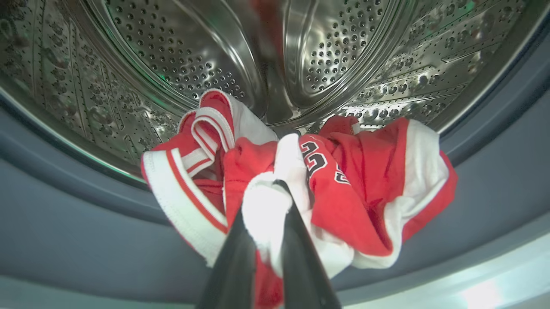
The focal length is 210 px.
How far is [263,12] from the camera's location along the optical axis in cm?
29.7

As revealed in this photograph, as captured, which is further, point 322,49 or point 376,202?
point 322,49

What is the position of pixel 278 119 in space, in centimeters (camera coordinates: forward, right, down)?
(39.7, 0.6, -8.7)

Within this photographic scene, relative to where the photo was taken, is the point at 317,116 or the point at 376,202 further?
the point at 317,116

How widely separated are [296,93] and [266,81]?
0.191ft

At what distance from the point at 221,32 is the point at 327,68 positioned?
180 millimetres

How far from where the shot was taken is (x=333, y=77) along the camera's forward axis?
0.356 m

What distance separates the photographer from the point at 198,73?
1.127ft

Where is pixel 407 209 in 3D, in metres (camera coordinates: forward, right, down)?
(0.110, 0.071, 0.023)

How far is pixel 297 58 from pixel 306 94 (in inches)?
2.47

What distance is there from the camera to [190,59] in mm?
336

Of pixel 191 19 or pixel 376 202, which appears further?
pixel 191 19

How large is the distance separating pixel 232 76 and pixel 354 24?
20.9 centimetres

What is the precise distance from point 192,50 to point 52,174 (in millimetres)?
287

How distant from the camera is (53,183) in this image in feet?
0.365

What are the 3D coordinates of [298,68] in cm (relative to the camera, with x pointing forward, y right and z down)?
(35.6, 4.0, -16.6)

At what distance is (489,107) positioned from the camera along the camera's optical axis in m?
0.104

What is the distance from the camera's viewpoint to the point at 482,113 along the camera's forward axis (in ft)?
0.348

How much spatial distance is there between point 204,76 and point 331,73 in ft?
0.703

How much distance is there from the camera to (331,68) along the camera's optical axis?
1.146 feet

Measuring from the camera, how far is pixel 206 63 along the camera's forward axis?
0.342m
